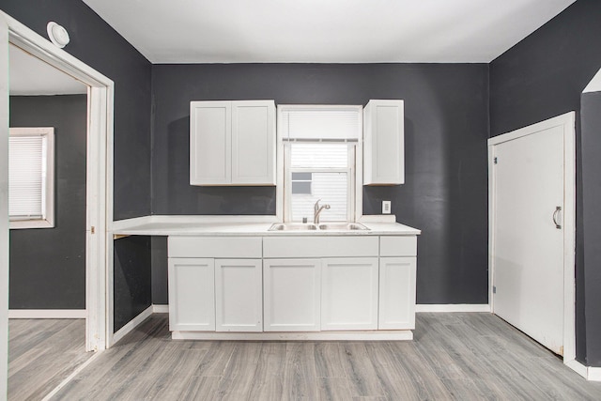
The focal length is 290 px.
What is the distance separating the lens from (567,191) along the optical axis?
6.95 feet

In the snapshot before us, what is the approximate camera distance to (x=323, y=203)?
3.10m

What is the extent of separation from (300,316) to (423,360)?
0.97m

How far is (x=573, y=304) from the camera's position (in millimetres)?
2096

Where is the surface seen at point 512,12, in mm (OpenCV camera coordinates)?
(1609, -1427, 2229)

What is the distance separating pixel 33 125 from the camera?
121 inches

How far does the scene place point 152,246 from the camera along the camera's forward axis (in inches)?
119

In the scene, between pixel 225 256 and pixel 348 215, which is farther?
pixel 348 215

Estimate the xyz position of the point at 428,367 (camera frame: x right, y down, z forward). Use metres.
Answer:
(0.91, 1.19, 2.08)

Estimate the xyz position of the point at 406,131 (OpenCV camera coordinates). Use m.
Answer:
(1.10, -0.72, 3.05)

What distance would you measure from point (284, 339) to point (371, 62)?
9.16 ft

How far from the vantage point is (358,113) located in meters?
3.05

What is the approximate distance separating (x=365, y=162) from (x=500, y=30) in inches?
60.8

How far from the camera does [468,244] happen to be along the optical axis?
3037 millimetres

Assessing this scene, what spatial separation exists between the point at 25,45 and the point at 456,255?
12.3ft

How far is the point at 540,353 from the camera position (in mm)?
2260

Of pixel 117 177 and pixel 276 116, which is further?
pixel 276 116

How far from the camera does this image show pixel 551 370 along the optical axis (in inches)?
80.7

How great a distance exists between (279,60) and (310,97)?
0.48 meters

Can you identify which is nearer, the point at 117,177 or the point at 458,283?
the point at 117,177

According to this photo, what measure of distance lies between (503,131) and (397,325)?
2.09m
